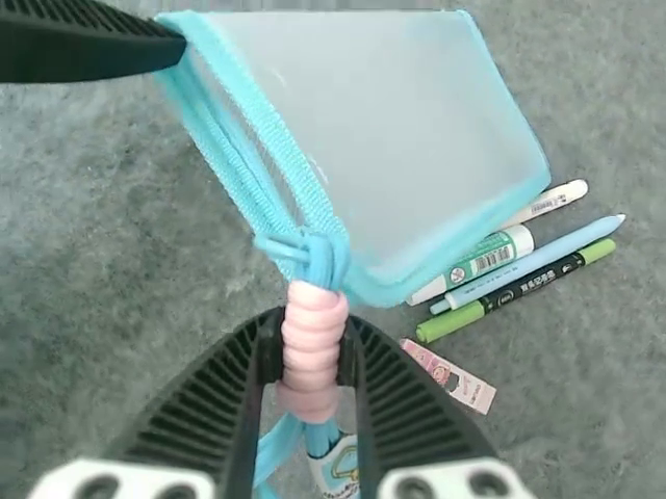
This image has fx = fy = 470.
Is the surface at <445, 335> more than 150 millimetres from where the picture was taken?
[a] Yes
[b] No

[a] Yes

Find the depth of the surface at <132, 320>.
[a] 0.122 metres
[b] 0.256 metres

[b] 0.256 metres

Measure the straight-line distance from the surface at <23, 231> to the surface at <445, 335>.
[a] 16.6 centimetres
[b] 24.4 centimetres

[b] 24.4 centimetres

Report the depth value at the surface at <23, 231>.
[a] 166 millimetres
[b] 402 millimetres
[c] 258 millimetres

[c] 258 millimetres

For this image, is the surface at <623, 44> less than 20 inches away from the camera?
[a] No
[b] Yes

[b] Yes

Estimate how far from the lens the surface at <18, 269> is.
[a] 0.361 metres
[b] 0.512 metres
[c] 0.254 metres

[c] 0.254 metres

